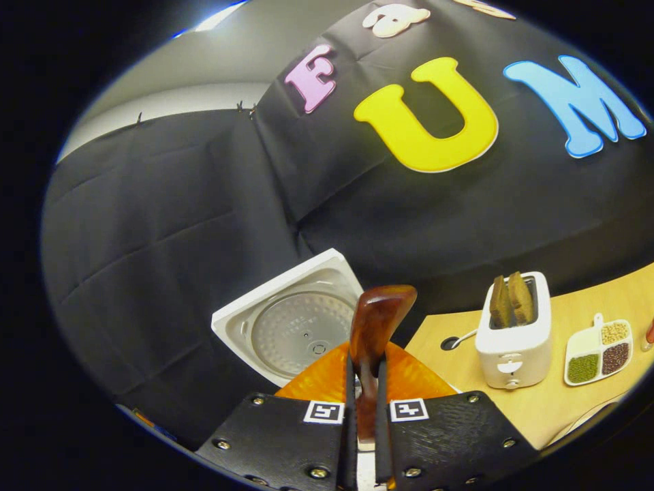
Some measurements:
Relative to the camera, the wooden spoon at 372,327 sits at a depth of 0.094 m.
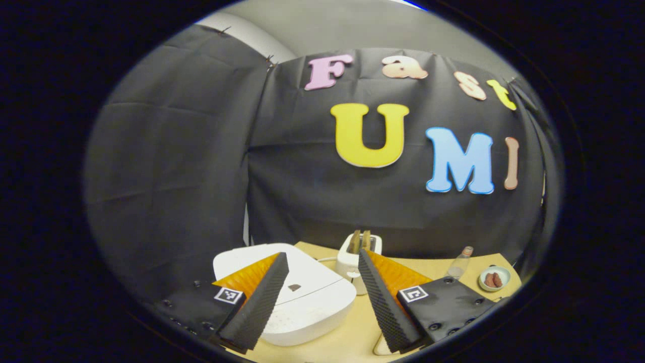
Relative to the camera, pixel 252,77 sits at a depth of 0.804 m.
